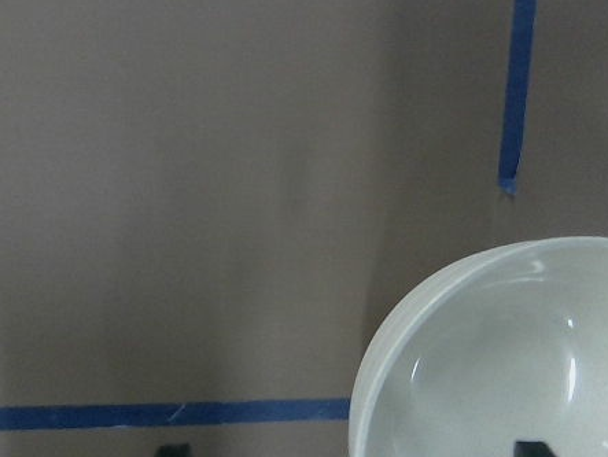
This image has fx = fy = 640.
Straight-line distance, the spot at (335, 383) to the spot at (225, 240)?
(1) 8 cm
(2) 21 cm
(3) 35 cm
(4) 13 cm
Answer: 1
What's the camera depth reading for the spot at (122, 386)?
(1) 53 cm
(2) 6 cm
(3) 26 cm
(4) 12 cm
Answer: 3
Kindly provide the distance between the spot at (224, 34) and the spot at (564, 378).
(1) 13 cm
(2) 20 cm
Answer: 2
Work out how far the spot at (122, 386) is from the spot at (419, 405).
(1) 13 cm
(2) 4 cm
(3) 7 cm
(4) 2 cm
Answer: 1
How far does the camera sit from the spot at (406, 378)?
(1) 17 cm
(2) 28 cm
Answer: 2
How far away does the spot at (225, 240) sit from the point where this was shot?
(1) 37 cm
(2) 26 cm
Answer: 2
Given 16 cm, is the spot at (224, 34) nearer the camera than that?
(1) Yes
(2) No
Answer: 2
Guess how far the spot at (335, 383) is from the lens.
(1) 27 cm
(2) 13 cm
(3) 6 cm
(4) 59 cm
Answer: 1
